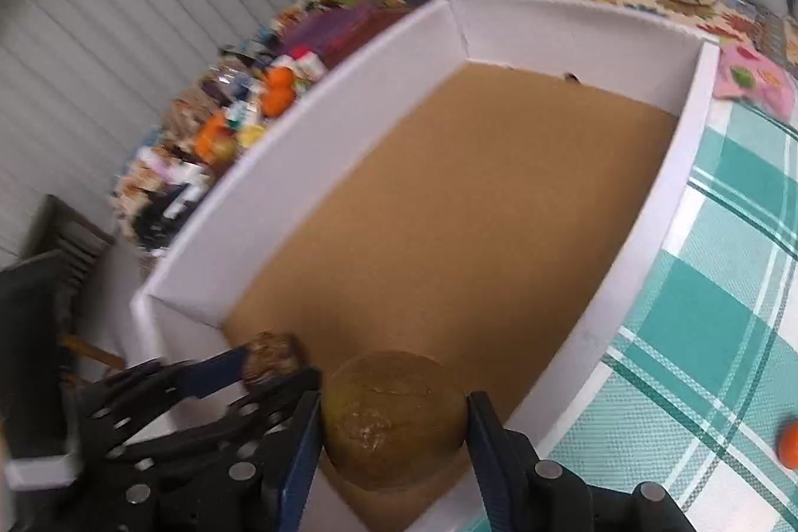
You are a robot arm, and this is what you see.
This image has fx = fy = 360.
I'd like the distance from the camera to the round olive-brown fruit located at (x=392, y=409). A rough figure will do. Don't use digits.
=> four inches
